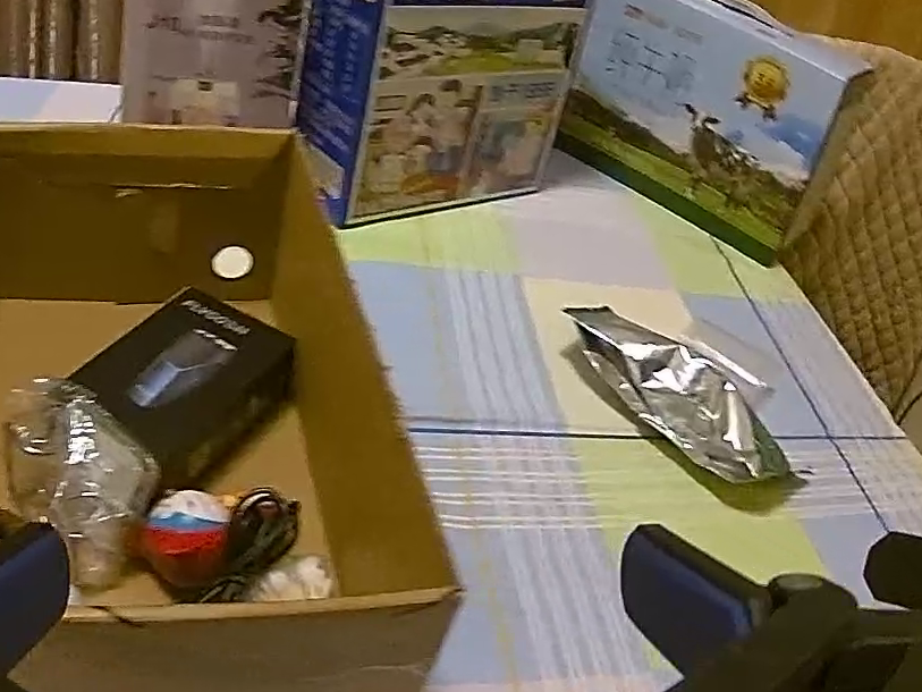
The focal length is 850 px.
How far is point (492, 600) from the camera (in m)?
0.41
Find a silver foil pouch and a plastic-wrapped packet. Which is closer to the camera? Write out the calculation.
Silver foil pouch: pixel (694, 388), depth ≈ 51.9 cm
Plastic-wrapped packet: pixel (76, 470), depth ≈ 36.8 cm
Comparison: 36.8 < 51.9
Closer: plastic-wrapped packet
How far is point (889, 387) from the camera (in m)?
1.05
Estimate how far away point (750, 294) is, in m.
0.70
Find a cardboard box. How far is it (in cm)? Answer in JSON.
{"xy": [39, 239], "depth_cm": 51.0}
